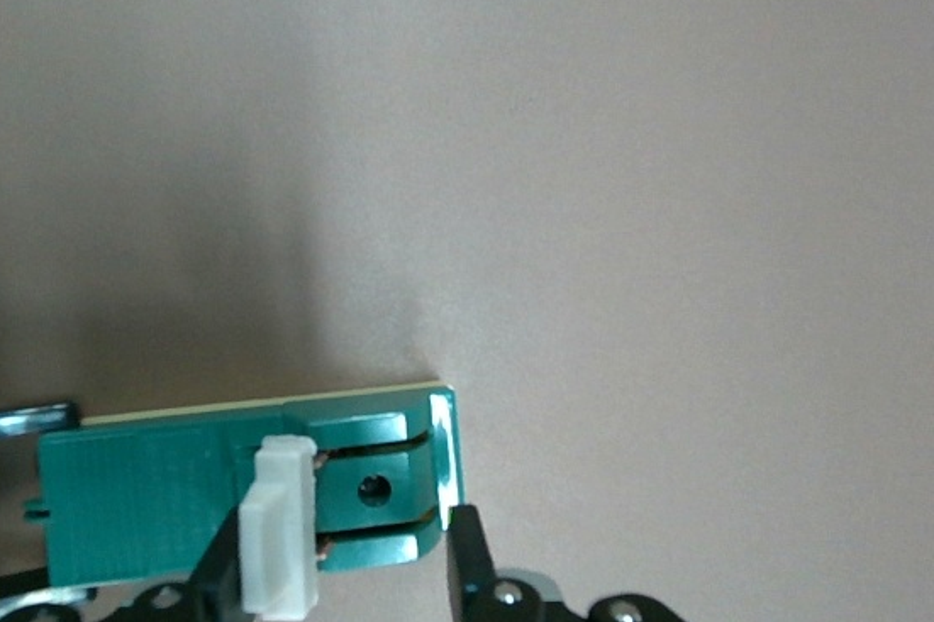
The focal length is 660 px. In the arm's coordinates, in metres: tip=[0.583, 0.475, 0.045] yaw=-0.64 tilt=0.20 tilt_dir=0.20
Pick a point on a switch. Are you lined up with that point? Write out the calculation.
Switch: pixel (155, 492)
Where the gripper would land: (350, 544)
Error right in the image: about -0.053 m
Error up in the image: about 0.012 m
Image right, in the arm's axes = (cos(yaw), sin(yaw)) = (cos(-0.64), sin(-0.64)) = (0.802, -0.597)
Image up, in the arm's axes = (-sin(yaw), cos(yaw)) = (0.597, 0.802)
Move = error right * image right + error up * image up = -0.053 * (0.802, -0.597) + 0.012 * (0.597, 0.802) = (-0.035, 0.041) m
Goal = tip + move = (0.583, 0.475) + (-0.035, 0.041) = (0.548, 0.516) m
Distance to move = sqrt((-0.035)^2 + 0.041^2) = 0.054 m
Lined up (within 0.02 m)? 0.054 >= 0.02, so no
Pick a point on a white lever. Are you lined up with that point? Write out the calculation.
White lever: pixel (277, 526)
Where the gripper would land: (350, 544)
Error right in the image: about -0.018 m
Error up in the image: about 0.013 m
Image right, in the arm's axes = (cos(yaw), sin(yaw)) = (cos(-0.64), sin(-0.64)) = (0.802, -0.597)
Image up, in the arm's axes = (-sin(yaw), cos(yaw)) = (0.597, 0.802)
Move = error right * image right + error up * image up = -0.018 * (0.802, -0.597) + 0.013 * (0.597, 0.802) = (-0.007, 0.021) m
Goal = tip + move = (0.583, 0.475) + (-0.007, 0.021) = (0.576, 0.496) m
Distance to move = sqrt((-0.007)^2 + 0.021^2) = 0.022 m
Lined up (within 0.02 m)? 0.022 >= 0.02, so no
